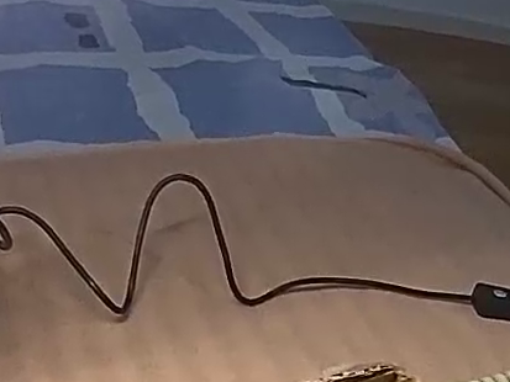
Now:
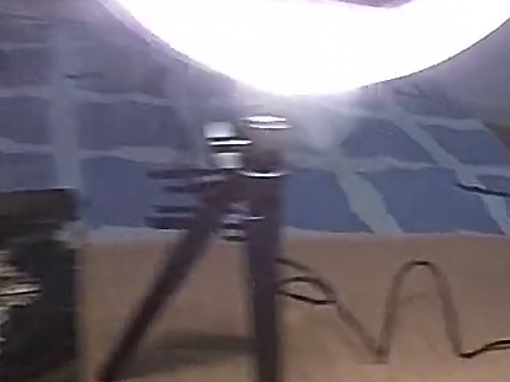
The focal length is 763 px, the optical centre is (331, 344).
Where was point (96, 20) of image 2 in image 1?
out of view
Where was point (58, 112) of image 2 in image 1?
out of view
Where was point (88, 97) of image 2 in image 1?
out of view
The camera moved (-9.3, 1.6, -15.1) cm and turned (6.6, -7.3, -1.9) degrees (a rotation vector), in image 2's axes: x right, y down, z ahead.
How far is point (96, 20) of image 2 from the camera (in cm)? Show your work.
Match in image 1: out of view, so can't triangulate
Depth by eye ~ 101.2 cm
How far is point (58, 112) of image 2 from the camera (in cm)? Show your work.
Match in image 1: out of view, so can't triangulate
Depth by eye ~ 75.5 cm
